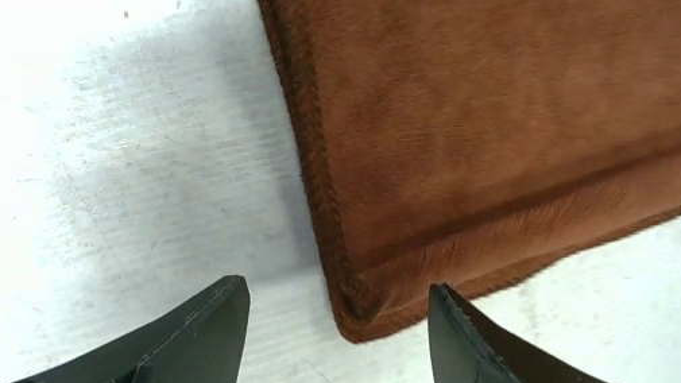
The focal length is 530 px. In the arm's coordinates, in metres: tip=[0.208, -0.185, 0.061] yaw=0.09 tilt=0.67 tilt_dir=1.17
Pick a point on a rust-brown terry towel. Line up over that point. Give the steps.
Rust-brown terry towel: pixel (522, 82)
Where the gripper would land: (296, 241)
Gap right in the picture ≈ 0.082 m
Gap up in the picture ≈ 0.055 m
Picture right, in the arm's axes = (cos(yaw), sin(yaw)) = (cos(0.09), sin(0.09)) = (0.996, 0.090)
Picture up, in the arm's axes = (-sin(yaw), cos(yaw)) = (-0.090, 0.996)
Move = gap right × picture right + gap up × picture up = 0.082 × (0.996, 0.090) + 0.055 × (-0.090, 0.996) = (0.077, 0.062) m
Goal = tip + move = (0.208, -0.185) + (0.077, 0.062) = (0.285, -0.123) m
Length of the move = √(0.077² + 0.062²) = 0.099 m
Lined up to begin with (within 0.02 m)? 0.099 ≥ 0.02, so no
